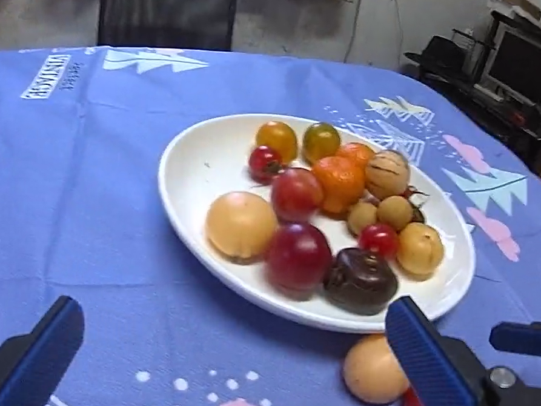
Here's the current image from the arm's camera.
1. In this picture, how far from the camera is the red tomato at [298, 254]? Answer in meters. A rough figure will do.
About 0.20 meters.
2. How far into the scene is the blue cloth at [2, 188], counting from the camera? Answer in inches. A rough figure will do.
Somewhere near 10 inches.
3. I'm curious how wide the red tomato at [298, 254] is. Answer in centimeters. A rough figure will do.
Somewhere near 4 centimeters.
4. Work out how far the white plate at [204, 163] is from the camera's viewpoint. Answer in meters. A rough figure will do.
0.32 meters or so.
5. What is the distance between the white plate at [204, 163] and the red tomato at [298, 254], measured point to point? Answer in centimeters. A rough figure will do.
approx 14 centimeters
